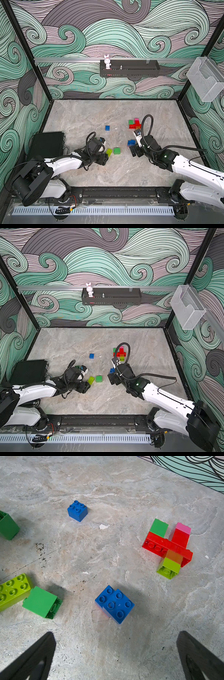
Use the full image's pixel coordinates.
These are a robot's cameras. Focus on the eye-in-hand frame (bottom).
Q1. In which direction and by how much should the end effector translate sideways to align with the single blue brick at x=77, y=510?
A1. 8.3 cm left.

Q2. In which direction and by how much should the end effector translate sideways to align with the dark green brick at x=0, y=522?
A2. 20.6 cm left.

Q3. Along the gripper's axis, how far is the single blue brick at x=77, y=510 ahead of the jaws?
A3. 23.8 cm.

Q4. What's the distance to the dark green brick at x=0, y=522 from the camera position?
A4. 22.7 cm.

